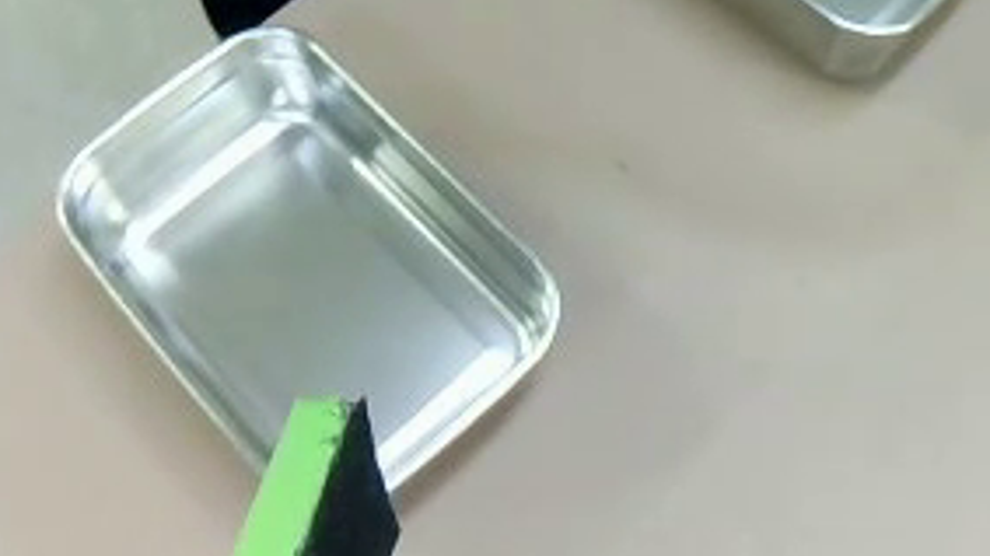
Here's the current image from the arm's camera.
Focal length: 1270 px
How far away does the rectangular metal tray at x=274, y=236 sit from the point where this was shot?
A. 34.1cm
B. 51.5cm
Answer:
B
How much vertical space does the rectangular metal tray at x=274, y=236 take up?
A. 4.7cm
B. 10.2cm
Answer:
A
